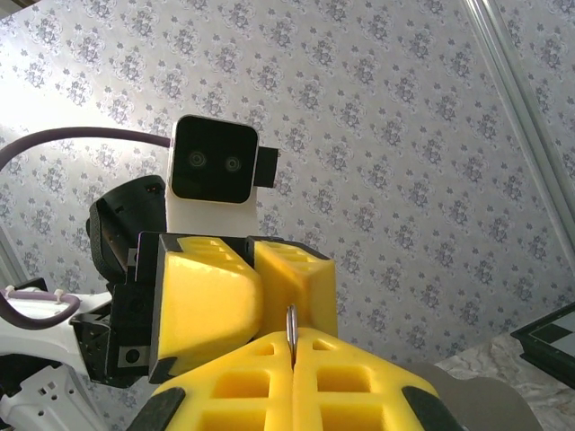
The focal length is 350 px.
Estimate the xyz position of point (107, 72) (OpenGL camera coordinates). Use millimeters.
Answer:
(-352, 279, -676)

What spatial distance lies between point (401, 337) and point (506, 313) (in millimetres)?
216

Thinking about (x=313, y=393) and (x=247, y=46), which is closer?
(x=313, y=393)

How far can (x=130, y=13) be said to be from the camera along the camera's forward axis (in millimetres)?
671

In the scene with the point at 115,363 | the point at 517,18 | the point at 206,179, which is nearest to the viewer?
the point at 115,363

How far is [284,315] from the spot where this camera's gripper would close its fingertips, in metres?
0.023

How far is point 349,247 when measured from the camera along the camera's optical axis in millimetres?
689

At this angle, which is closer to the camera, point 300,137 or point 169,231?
point 169,231

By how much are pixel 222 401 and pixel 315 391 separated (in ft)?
0.055

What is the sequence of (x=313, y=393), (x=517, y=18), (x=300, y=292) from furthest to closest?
1. (x=517, y=18)
2. (x=300, y=292)
3. (x=313, y=393)

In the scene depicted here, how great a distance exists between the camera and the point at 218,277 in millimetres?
106

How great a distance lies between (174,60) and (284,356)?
2.358ft

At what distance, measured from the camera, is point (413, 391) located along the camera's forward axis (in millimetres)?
62

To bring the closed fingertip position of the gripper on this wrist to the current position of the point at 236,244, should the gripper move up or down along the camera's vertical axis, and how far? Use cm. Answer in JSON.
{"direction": "up", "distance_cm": 2.1}

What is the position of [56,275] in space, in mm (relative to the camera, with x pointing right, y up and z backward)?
(-463, -118, -692)

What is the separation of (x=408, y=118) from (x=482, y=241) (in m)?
0.283

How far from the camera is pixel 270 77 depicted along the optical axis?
2.219ft

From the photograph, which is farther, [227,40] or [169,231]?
[227,40]

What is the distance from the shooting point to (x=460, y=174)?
0.683 meters

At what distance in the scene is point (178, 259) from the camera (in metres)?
0.113

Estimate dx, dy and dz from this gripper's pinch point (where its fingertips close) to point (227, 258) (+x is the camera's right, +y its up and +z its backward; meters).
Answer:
(-0.023, 0.020, -0.031)

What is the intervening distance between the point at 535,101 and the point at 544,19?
14.0 cm

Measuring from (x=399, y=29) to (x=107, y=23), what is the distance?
564mm

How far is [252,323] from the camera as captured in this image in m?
0.100

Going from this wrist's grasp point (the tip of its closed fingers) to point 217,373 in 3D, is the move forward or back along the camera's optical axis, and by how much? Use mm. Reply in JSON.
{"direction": "back", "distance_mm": 23}

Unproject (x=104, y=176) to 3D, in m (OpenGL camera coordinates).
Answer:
(-0.360, 0.077, -0.682)

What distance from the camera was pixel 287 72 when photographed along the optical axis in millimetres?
676
